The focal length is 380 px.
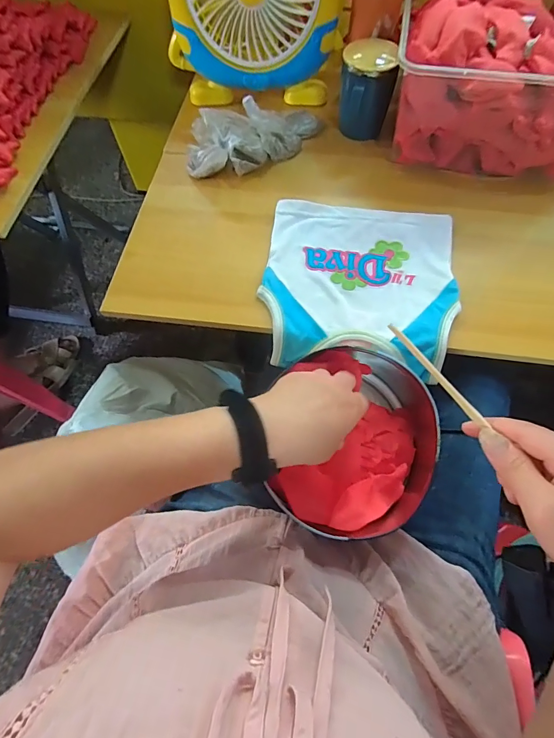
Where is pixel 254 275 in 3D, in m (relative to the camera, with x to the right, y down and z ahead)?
(-0.029, -0.121, 0.491)

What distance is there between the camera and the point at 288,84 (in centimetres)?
60.2

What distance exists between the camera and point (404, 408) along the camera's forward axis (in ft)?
1.511

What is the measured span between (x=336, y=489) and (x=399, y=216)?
0.365 m

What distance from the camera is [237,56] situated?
0.570 m

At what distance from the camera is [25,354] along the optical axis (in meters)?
0.940

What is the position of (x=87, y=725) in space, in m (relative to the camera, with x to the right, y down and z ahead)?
(-0.090, 0.170, 0.182)

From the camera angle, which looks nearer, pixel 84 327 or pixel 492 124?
pixel 492 124

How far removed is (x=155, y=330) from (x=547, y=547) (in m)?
0.964

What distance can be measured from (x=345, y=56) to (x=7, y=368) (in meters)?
0.832

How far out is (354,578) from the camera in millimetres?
374

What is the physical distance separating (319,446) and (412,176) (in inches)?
18.12

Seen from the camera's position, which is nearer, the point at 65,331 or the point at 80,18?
the point at 80,18

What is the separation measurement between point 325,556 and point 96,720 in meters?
0.245

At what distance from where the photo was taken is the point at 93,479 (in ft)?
0.842

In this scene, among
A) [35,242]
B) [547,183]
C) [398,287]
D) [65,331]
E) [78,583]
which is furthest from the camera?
[35,242]

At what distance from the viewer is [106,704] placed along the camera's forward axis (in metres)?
0.193

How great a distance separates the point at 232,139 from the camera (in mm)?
548

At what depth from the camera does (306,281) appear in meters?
0.476

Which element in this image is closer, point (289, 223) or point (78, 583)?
point (78, 583)

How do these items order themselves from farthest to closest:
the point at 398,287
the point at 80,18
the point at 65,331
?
1. the point at 65,331
2. the point at 80,18
3. the point at 398,287

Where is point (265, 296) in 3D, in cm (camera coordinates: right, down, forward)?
(-1.4, -8.9, 46.5)

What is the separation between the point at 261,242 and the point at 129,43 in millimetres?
655
